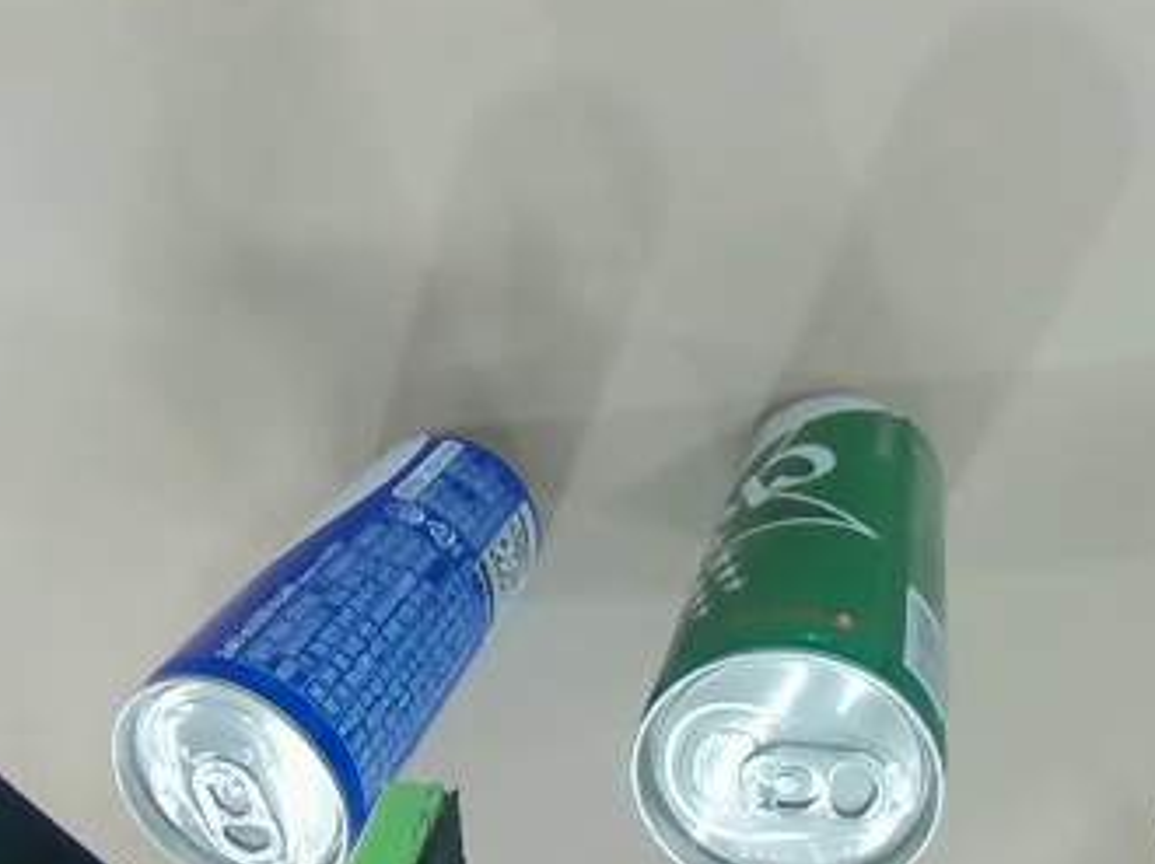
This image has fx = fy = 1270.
how far the blue-and-white can located at <327, 659> from the green can located at <803, 659>
In metres, please. Digits only.
Answer:
0.097
Planning a pinch grasp on the blue-and-white can located at <327, 659>: how wide is it (metres)? Digits only.
Answer:
0.047
Between the green can located at <803, 659> and the blue-and-white can located at <327, 659>, which is further from where the shot was taken?
Answer:
blue-and-white can
